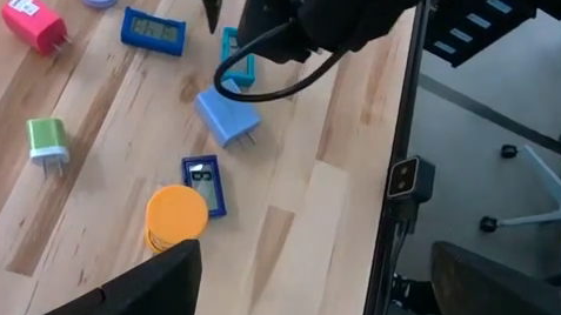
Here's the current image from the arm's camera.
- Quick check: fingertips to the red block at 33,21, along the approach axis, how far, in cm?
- Still 27.4 cm.
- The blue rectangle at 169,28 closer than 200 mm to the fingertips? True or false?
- false
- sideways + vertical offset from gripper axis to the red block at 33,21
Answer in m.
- To line the gripper up with the red block at 33,21 in its own frame, it should move 0.230 m left and 0.086 m up.
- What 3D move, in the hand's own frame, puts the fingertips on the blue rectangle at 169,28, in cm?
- It's 12.6 cm left, 8.4 cm up and 34.3 cm forward in the gripper's frame.
